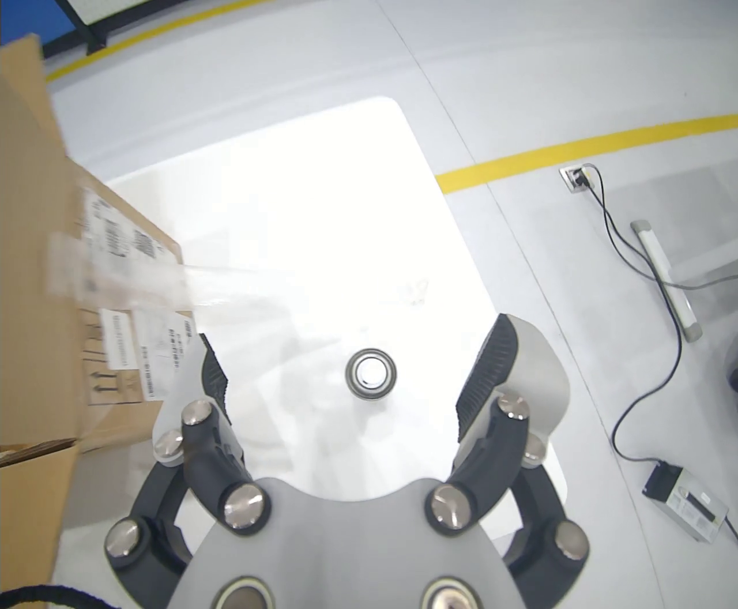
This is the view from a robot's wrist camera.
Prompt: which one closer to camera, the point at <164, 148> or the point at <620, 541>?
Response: The point at <620, 541>

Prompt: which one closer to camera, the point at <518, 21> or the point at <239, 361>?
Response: The point at <239, 361>

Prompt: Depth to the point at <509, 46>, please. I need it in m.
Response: Approx. 1.30m

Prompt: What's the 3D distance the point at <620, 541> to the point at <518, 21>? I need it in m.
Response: Approx. 2.36m

